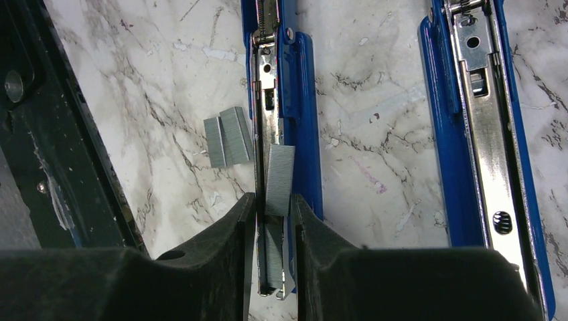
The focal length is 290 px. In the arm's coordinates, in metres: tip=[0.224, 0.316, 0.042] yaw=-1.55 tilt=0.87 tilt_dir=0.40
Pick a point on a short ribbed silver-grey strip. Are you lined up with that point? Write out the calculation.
Short ribbed silver-grey strip: at (235, 130)
Where the gripper would land, going straight down: (275, 198)
Offset right in the picture ≈ -0.038 m
Offset up in the picture ≈ 0.037 m
Picture right, in the arm's axes = (cos(yaw), sin(yaw)) = (cos(-1.55), sin(-1.55)) = (0.021, -1.000)
Picture up, in the arm's axes = (-sin(yaw), cos(yaw)) = (1.000, 0.021)
Move = offset right · picture right + offset up · picture up = -0.038 · (0.021, -1.000) + 0.037 · (1.000, 0.021) = (0.036, 0.039) m
New position = tip + move = (0.224, 0.316) + (0.036, 0.039) = (0.260, 0.355) m
Distance to move = √(0.036² + 0.039²) = 0.053 m
Lined up (within 0.02 m)? 0.053 ≥ 0.02, so no
